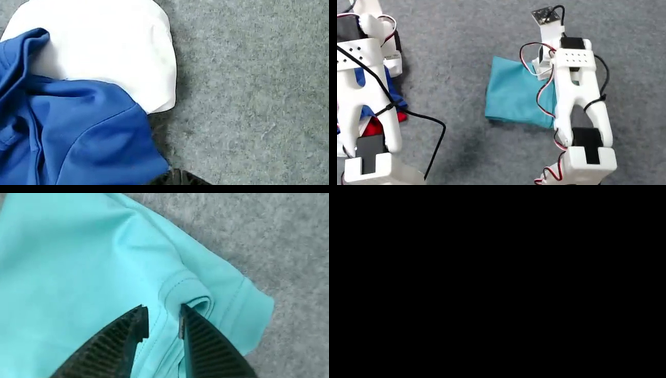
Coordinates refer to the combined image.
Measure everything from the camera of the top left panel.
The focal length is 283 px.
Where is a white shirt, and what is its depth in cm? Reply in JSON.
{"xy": [106, 40], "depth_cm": 22.8}
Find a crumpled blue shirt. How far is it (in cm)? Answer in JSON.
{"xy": [81, 146], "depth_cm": 20.6}
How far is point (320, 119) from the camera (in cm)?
27.6
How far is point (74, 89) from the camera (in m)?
0.204
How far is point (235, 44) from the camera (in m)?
0.273
